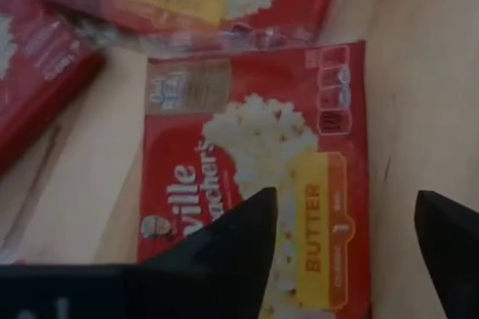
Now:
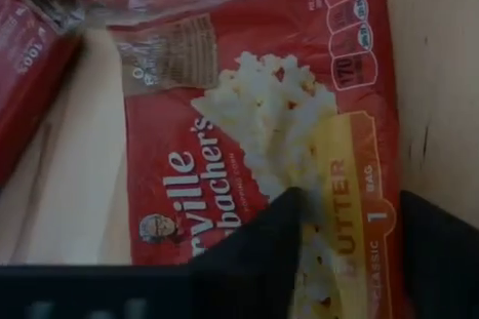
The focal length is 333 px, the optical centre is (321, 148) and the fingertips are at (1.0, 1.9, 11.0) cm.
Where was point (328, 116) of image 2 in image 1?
[310, 152]
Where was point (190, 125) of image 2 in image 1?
[195, 145]
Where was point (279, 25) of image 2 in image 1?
[282, 76]
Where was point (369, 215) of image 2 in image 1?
[335, 227]
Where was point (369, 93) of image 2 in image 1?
[344, 140]
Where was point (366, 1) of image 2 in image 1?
[349, 70]
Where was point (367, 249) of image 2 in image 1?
[331, 251]
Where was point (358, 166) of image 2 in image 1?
[330, 191]
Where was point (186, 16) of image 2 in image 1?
[208, 60]
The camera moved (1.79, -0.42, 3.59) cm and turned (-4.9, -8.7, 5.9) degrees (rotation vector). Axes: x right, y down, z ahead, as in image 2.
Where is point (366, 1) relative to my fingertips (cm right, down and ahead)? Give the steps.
Match in image 1: (349, 70)
Lens distortion: small
Without the rotation = (349, 70) rotated by (4.9, 8.7, -5.9) degrees = (392, 32)
Disparity in y = 32 - 1 = 31 px
Pixels from centre = 32 - 148 = -116 px
Depth = (focal length * move down - pixels from centre * move ahead) / disparity = (333 * (-0.42) - (-116) * 3.59) / 31 = (-139.86 - (-416.44)) / 31 = 276.58 / 31 = 8.9 cm
Right of the camera = (x - centre x) * depth / focal length = (366 - 321) * 8.9 / 333 = 1.2 cm
Down from the camera = (y - centre y) * depth / focal length = (1 - 148) * 8.9 / 333 = -3.9 cm
Offset = (right, down, depth) - fingertips = (1.2, -3.9, 8.9) - (1.0, 1.9, 11.0) = (0.2, -5.8, -2.1) cm
Would closing now pinch that exact spot? no
